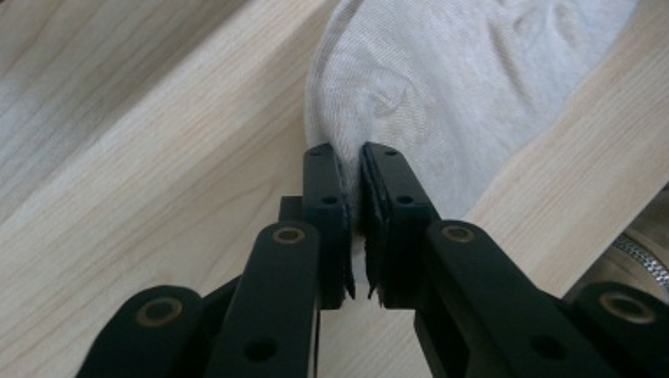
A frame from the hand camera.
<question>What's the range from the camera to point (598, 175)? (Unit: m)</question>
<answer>Estimated at 0.170 m.</answer>
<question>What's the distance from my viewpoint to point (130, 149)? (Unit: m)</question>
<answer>It's about 0.121 m away.</answer>
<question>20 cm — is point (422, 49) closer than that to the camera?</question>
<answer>yes</answer>
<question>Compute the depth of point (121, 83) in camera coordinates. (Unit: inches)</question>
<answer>Somewhere near 4.6 in.</answer>
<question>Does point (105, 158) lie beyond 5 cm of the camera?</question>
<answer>yes</answer>
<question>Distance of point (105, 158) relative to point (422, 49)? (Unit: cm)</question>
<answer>11.1 cm or so.</answer>
